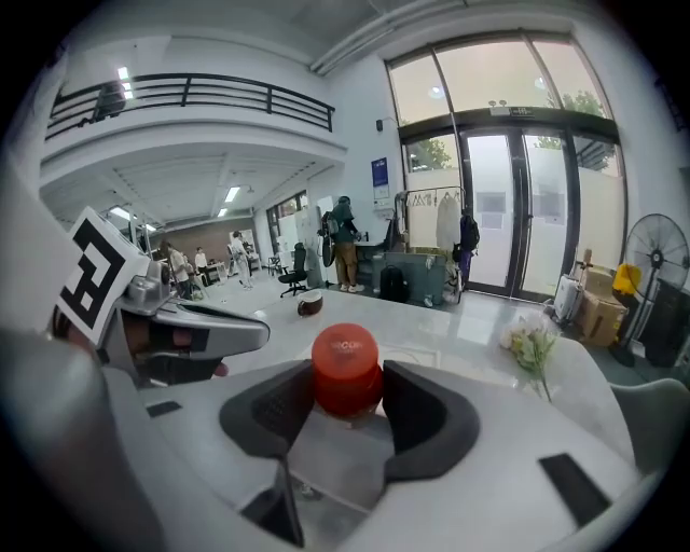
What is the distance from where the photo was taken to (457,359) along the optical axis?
32.2 centimetres

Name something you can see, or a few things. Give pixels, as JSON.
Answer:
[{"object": "small bottle", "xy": [346, 371]}]

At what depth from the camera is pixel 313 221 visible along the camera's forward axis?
315.0cm

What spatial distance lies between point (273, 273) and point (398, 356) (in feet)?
19.681

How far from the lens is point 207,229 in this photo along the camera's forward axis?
4821 millimetres

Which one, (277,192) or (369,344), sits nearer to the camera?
(369,344)

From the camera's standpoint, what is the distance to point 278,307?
2.175 ft

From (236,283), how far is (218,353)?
5975 mm

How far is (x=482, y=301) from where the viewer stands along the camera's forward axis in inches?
75.63

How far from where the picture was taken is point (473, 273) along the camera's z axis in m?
2.148

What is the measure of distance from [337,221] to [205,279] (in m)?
5.552

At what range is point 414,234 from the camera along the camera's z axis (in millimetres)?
2531

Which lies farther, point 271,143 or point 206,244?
point 206,244

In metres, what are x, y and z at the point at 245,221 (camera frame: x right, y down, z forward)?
(-4.083, -2.321, 5.628)

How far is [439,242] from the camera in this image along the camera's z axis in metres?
2.170

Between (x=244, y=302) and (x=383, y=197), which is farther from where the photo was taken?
(x=244, y=302)

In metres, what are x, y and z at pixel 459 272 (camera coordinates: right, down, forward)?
(1.482, -0.104, 1.918)

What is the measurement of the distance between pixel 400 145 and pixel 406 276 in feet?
7.169
